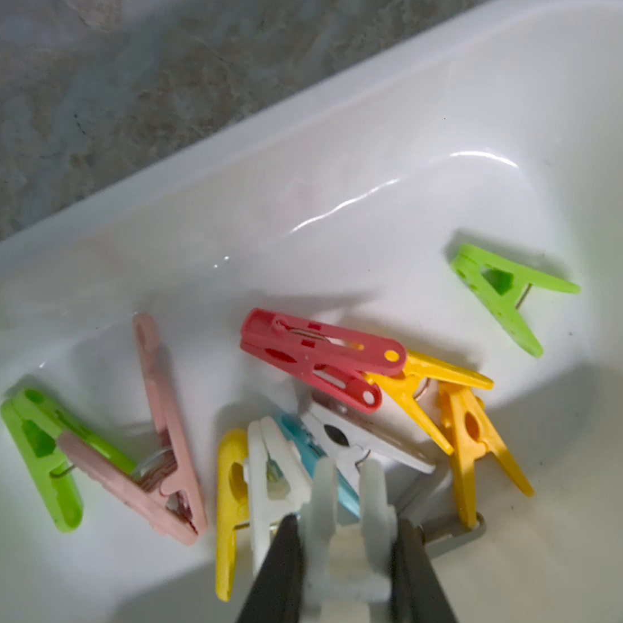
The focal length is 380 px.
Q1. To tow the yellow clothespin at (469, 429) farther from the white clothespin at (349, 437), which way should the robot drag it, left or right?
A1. right

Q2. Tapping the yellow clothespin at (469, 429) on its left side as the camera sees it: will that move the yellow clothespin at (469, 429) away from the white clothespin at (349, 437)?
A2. yes

